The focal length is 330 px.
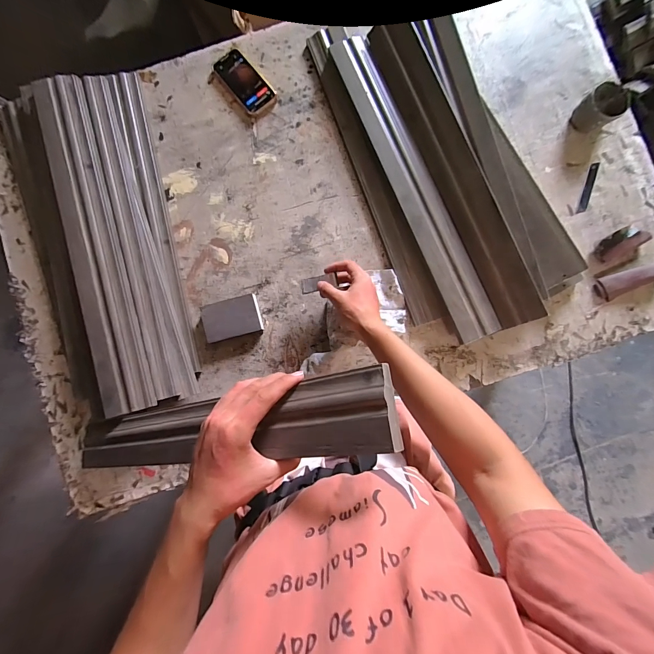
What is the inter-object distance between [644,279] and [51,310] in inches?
43.65

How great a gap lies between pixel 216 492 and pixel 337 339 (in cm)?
30.9

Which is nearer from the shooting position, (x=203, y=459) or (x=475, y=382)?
(x=203, y=459)

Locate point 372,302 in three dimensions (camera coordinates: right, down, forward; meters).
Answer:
(0.068, -0.037, 0.491)

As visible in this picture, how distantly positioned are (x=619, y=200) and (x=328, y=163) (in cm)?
55.9

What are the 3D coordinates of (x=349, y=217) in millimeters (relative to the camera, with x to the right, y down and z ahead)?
(42, -210, 628)

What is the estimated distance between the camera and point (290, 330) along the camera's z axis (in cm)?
61.6

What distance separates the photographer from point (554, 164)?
2.059 ft

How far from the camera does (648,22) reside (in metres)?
1.211

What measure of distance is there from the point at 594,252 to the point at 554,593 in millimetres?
610

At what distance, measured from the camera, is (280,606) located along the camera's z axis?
0.240 m

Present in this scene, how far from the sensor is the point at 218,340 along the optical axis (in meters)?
0.594

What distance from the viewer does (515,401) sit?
1435 mm

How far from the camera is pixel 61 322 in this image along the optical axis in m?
0.597

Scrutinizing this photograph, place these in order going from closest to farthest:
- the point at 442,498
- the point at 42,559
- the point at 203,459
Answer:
the point at 203,459 < the point at 442,498 < the point at 42,559

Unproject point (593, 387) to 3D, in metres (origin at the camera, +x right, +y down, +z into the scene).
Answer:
(1.169, 0.267, 1.432)

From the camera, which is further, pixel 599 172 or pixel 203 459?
pixel 599 172

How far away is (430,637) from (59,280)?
28.58 inches

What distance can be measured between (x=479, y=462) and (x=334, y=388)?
18.8 cm

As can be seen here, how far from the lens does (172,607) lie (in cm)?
29.6

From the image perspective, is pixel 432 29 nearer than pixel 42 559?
Yes

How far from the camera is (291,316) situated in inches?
24.30

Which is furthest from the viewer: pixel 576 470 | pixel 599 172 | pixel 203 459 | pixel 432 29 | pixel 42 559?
pixel 42 559
